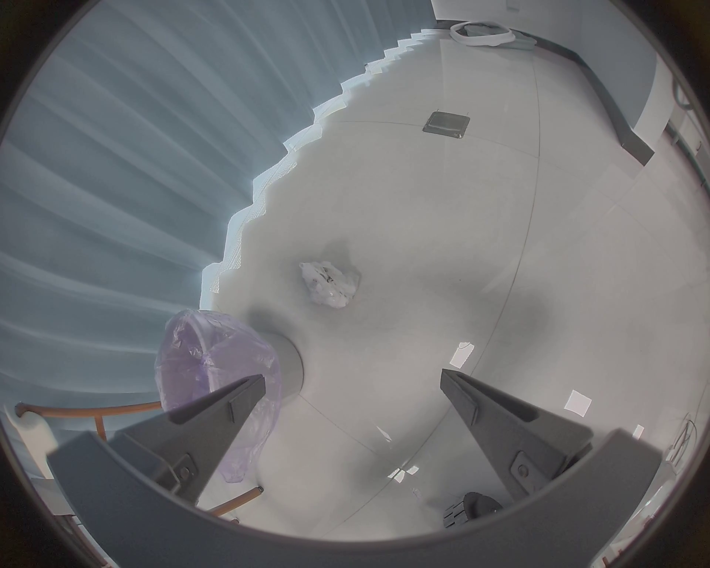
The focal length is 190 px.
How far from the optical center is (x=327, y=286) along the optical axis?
0.36m

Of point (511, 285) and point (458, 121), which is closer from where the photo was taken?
point (511, 285)

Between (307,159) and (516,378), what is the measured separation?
806 mm

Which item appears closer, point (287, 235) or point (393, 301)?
point (393, 301)

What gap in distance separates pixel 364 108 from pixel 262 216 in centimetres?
53.9

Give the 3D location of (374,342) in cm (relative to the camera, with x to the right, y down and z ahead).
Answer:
(3.9, 11.7, 36.6)

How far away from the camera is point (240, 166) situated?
539 millimetres

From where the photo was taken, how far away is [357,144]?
0.51 metres

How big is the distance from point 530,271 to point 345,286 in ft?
1.20

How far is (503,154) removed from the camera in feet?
1.12

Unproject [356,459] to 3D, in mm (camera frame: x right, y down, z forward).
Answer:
(5, 374, 317)

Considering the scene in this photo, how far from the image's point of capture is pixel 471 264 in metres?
0.33

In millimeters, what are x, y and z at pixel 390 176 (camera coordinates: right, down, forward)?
(91, -269, 440)

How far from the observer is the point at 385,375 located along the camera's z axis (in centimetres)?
34.3

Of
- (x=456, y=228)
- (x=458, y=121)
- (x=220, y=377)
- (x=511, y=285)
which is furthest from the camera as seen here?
(x=458, y=121)

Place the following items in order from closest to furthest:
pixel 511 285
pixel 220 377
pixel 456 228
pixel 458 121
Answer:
pixel 220 377
pixel 511 285
pixel 456 228
pixel 458 121

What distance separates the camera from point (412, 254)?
37.8 centimetres

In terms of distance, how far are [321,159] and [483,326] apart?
635mm

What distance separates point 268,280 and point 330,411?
0.37 metres

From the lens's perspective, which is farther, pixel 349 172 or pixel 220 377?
pixel 349 172

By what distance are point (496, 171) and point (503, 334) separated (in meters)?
0.37

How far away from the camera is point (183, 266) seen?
0.52m

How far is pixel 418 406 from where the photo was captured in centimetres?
30.7
